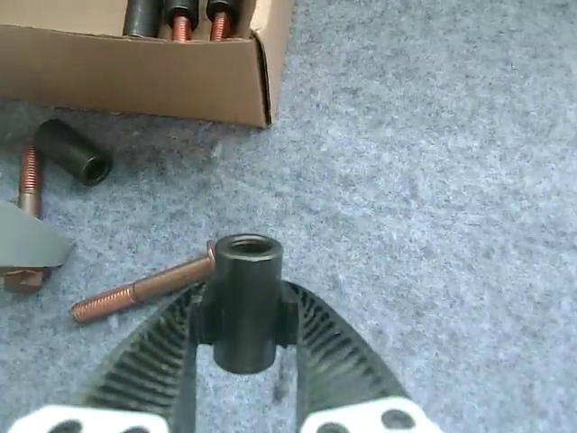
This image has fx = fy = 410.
Operator: What's the depth of the held sleeve @ column 244, row 262 in this frame (centimeters)?
Robot: Around 10.9 centimetres.
Operator: Measure the held sleeve @ column 244, row 262 to the surface at column 127, row 219, straight line. Measure in centimeters.
Robot: Around 11.0 centimetres.
Operator: Can you tell if the surface at column 443, row 290 is closer to the camera than the surface at column 346, row 105? Write 1 for yes and 0 for no.
Robot: 1
Operator: what is distance of the surface at column 361, row 132 to the camera
Measure in centimeters.
Robot: Around 20.8 centimetres.
Operator: What distance separates the surface at column 405, row 15 from the camera (centimeters)?
Robot: Around 22.9 centimetres.
Operator: How far away does the surface at column 425, row 188 sit from the point where this was shot (centimeters)?
Robot: Around 19.8 centimetres.
